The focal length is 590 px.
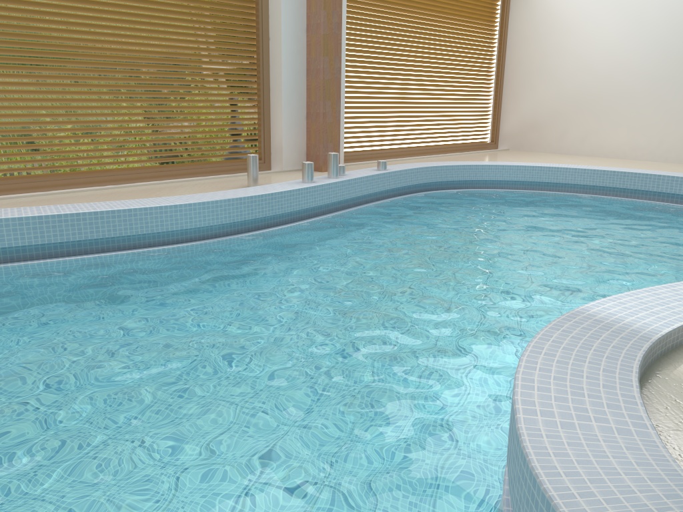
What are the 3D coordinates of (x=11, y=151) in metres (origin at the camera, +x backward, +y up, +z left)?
(-12.99, 2.31, 7.24)

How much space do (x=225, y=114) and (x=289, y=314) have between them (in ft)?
14.4

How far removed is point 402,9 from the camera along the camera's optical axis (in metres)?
8.73

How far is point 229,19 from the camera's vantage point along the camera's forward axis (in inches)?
266

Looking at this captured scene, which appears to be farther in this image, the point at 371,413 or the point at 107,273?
the point at 107,273

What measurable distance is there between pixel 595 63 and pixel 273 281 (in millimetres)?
7960

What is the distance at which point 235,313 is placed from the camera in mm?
3222

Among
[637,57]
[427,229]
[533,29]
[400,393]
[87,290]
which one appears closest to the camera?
[400,393]

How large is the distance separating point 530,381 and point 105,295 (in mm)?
2593

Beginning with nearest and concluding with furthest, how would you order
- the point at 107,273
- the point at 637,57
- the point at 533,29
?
the point at 107,273 → the point at 637,57 → the point at 533,29

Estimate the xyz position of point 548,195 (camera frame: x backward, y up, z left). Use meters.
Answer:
(-7.38, 0.75, -2.59)

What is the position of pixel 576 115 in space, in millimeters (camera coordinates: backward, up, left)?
(-9848, 2338, -3914)

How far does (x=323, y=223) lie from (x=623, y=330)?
364 cm

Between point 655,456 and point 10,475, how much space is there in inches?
72.3

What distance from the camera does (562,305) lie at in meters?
3.45

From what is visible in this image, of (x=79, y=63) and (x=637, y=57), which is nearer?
(x=79, y=63)

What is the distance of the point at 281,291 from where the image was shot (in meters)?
3.60

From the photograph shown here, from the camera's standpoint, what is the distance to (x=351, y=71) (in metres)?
8.29

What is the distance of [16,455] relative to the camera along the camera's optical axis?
76.3 inches

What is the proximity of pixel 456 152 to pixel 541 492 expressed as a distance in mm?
9170

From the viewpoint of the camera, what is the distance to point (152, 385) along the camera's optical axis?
2.41 m

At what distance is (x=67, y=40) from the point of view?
18.4 ft

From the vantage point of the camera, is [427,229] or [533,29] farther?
[533,29]
